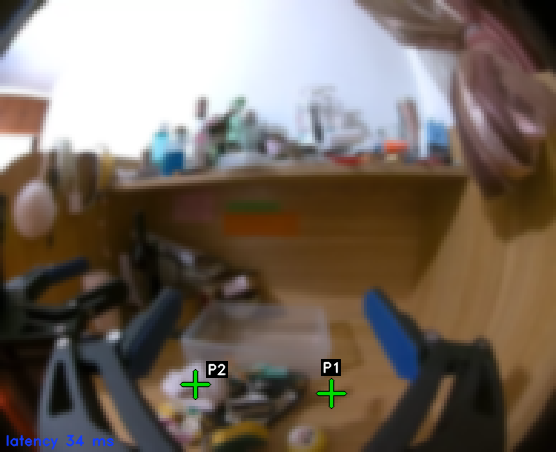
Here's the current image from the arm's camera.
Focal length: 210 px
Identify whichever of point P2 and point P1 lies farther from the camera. point P1
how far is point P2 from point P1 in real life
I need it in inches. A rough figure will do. about 8 inches
